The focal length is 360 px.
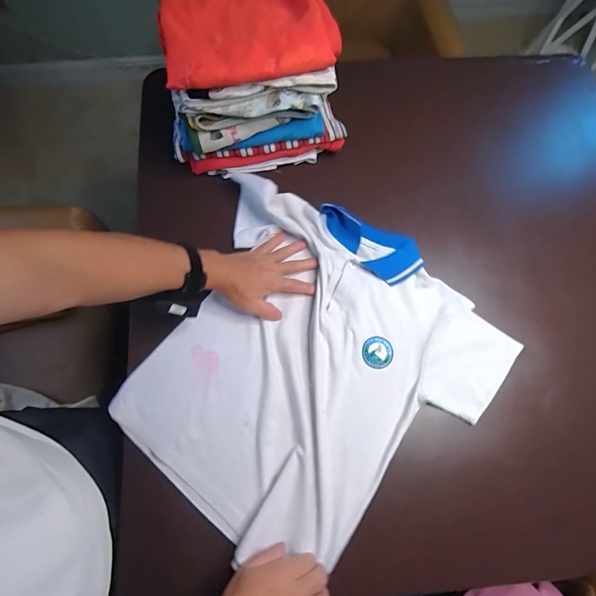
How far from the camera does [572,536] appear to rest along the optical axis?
0.501 meters

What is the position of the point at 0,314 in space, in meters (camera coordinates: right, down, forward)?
(-0.277, 0.015, 0.337)

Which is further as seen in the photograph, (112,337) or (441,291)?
(112,337)

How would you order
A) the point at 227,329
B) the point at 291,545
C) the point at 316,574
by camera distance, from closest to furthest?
the point at 316,574, the point at 291,545, the point at 227,329

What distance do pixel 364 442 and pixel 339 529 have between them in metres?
0.123

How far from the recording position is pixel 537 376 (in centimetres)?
59.4

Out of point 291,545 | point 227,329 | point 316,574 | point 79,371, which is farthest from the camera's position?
point 79,371

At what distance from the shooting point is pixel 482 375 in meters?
0.593

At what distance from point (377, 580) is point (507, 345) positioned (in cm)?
41.0

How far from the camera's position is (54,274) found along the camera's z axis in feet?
1.204

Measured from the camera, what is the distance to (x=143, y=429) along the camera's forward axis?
0.559 metres

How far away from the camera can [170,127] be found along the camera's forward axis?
686mm

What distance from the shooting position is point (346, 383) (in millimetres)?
579

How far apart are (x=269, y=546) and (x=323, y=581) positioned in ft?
0.275

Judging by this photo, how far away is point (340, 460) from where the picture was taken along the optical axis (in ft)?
1.785

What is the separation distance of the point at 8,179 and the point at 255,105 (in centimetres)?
155.6

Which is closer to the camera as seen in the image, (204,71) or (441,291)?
(204,71)

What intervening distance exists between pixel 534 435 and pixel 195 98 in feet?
2.398

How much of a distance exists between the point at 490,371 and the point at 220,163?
1.937 feet

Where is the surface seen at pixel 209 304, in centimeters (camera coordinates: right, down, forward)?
(-15.2, 1.1, 61.9)

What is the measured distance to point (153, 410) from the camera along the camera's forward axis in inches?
22.40

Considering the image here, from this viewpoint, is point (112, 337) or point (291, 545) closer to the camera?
point (291, 545)

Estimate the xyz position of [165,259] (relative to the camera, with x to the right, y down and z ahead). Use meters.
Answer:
(-0.173, -0.050, 0.470)
